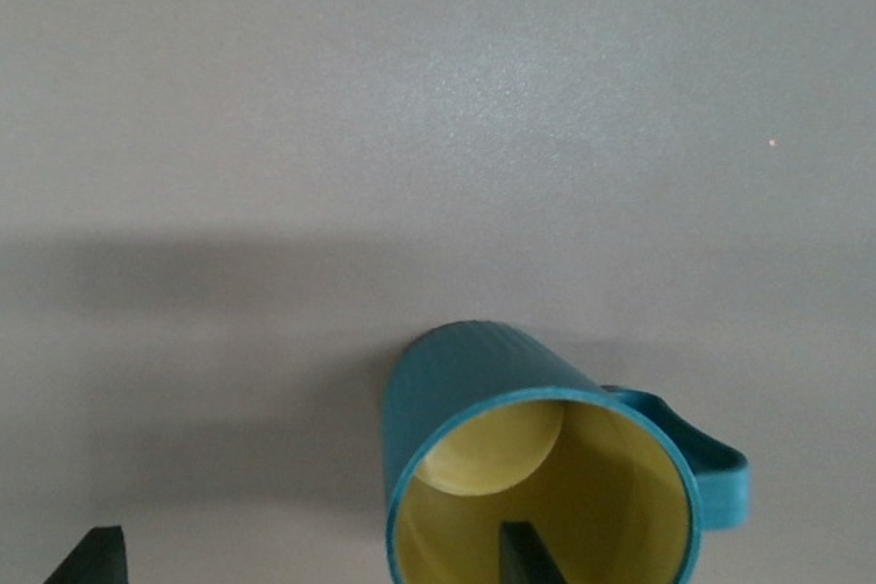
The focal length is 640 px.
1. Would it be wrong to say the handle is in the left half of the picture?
yes
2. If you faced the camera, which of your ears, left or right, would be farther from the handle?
right
